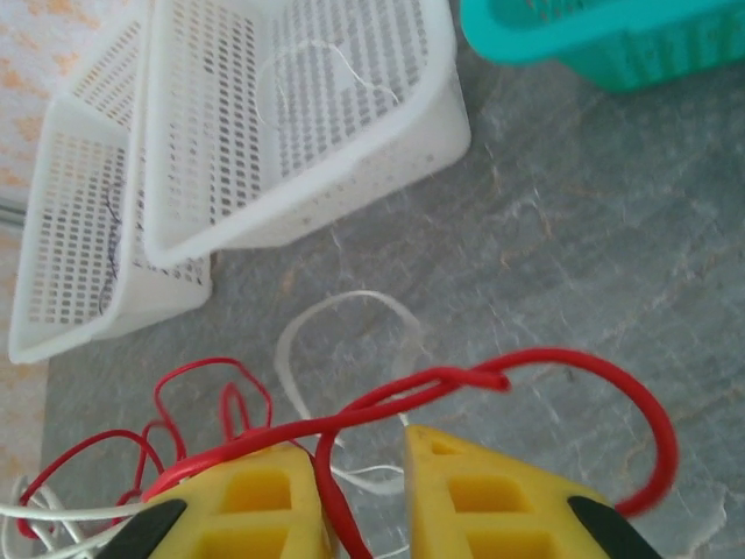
[request] The white basket at pixel (350, 80) within 20 centimetres of the fingers' ends?
[reply] No
[request] The teal basket at pixel (508, 28) within 40 centimetres of the fingers' ends?
[reply] Yes
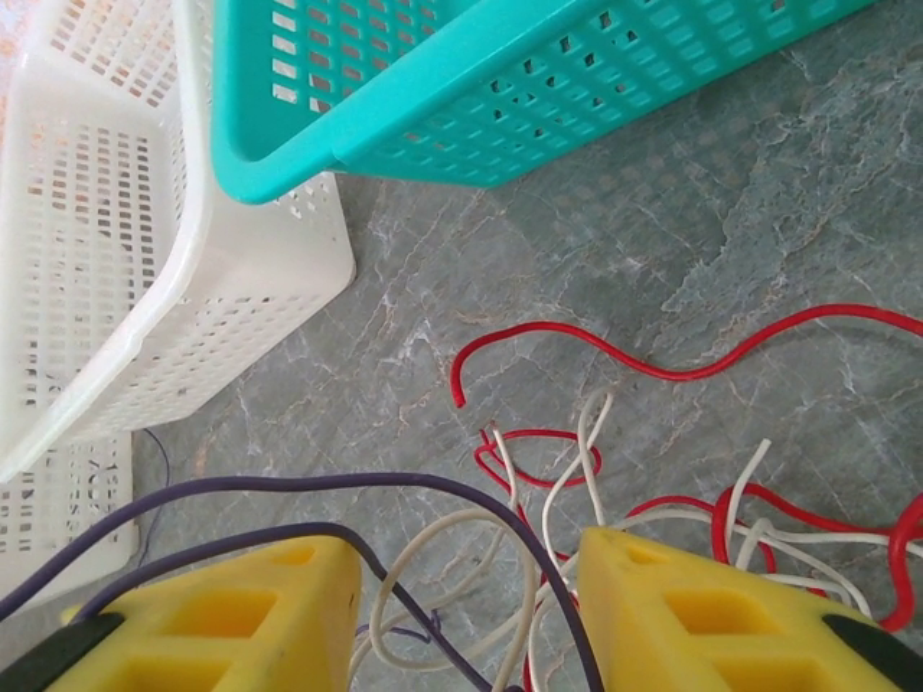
[request] The teal basket at pixel (463, 92) within 4 centimetres of the fingers' ends?
[reply] No
[request] The white basket at pixel (123, 353) within 10 centimetres of the fingers' ends?
[reply] No
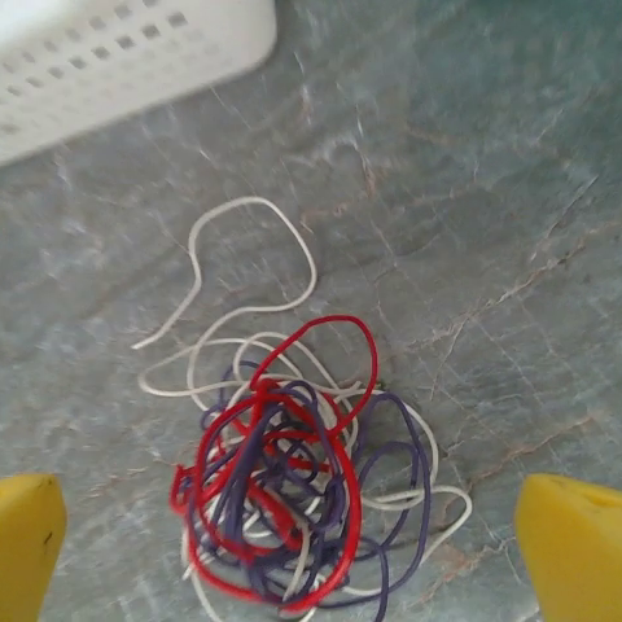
[request] The white basket at pixel (36, 83) within 33 centimetres of the fingers' ends?
[reply] Yes
